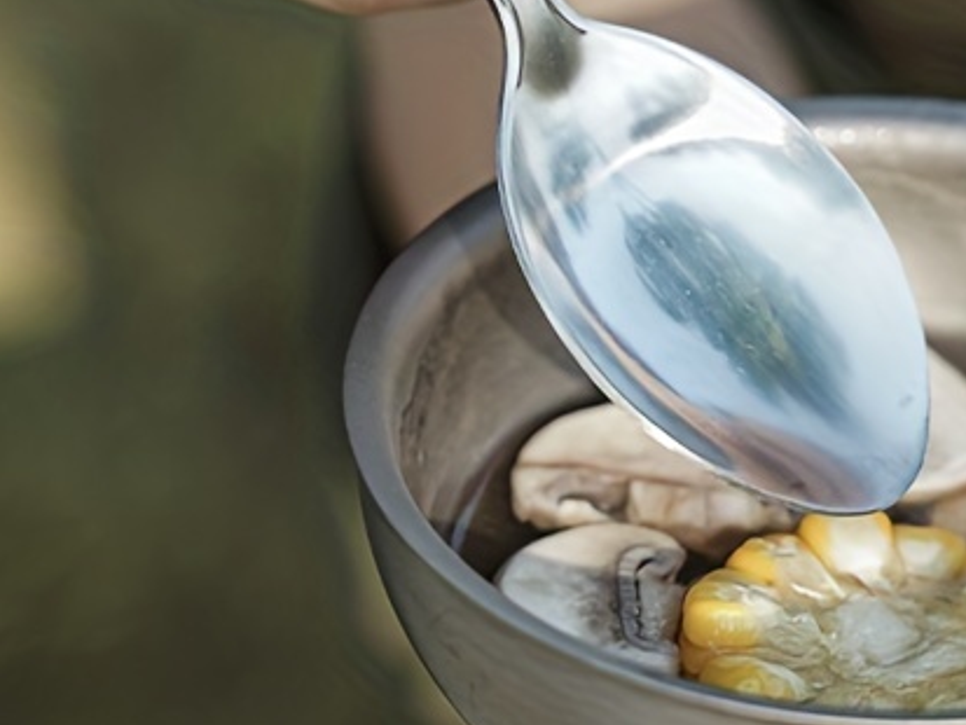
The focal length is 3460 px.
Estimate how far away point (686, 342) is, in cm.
37.8
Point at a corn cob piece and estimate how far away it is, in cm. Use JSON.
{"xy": [911, 620], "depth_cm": 36.0}
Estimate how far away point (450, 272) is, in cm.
37.7
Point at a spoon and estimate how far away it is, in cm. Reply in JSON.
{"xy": [590, 104], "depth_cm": 38.7}
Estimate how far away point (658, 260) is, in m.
0.38
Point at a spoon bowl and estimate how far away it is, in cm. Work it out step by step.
Location: (714, 267)
Opposite edges: (522, 38), (901, 492)
Span in the image = sqrt((901 - 522)^2 + (492 - 38)^2) = 591 px
Real span ≈ 6.5 cm
Distance = focal length * real span / span in the image = 3460 * 6.5 / 591 = 38.1 cm
